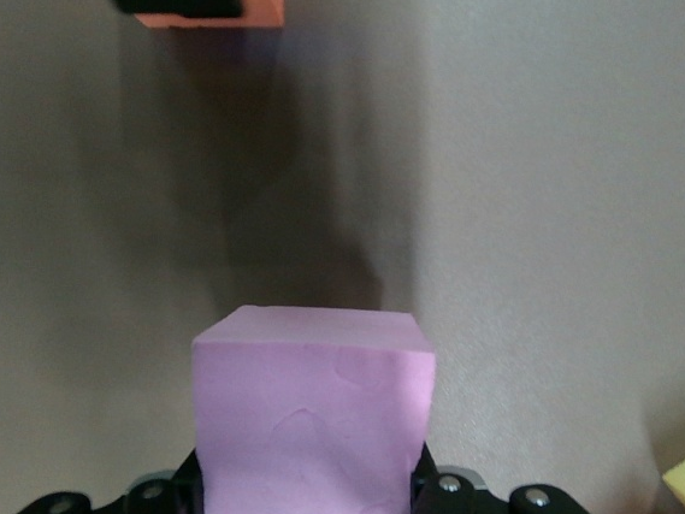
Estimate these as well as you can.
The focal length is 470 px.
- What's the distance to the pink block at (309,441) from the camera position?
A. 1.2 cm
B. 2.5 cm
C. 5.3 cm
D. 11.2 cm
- D.
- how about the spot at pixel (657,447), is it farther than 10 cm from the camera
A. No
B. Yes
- B.
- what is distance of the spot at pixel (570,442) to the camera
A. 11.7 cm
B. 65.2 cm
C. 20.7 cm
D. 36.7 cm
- C.
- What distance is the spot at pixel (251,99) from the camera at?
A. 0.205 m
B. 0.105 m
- A.
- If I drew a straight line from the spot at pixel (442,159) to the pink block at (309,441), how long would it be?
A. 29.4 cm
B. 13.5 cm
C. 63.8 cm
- B.
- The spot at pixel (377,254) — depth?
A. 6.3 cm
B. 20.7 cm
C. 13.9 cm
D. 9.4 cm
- B.
